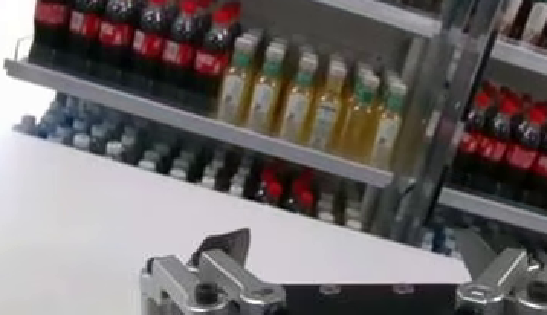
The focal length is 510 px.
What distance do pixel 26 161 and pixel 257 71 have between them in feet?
2.132

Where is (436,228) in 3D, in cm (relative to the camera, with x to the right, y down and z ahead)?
(43.8, 19.0, 133.1)

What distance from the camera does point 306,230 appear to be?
0.594 metres

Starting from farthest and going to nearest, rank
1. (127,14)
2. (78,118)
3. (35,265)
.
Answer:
1. (78,118)
2. (127,14)
3. (35,265)

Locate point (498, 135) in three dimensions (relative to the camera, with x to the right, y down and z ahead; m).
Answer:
(0.524, -0.050, 1.123)

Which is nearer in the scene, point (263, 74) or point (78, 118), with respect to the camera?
point (263, 74)

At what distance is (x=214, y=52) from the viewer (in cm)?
110.9

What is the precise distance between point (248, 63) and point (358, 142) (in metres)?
0.307

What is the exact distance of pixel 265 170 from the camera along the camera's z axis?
126.7 centimetres

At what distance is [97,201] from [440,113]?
0.720m

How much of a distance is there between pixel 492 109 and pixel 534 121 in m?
0.101

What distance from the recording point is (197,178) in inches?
49.30

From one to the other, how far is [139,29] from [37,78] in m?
0.247

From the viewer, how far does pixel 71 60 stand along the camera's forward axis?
1.144 meters

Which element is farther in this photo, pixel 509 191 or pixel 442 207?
pixel 442 207

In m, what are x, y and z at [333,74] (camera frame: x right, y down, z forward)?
(0.137, -0.187, 1.113)

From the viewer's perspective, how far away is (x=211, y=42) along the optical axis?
110.4 centimetres

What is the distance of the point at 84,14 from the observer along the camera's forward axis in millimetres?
1104

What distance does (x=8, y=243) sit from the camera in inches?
17.05

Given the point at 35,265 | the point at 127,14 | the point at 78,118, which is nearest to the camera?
the point at 35,265

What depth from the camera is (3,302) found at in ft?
1.225

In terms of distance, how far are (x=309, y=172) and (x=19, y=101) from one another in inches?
44.29

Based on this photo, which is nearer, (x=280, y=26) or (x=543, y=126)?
(x=543, y=126)
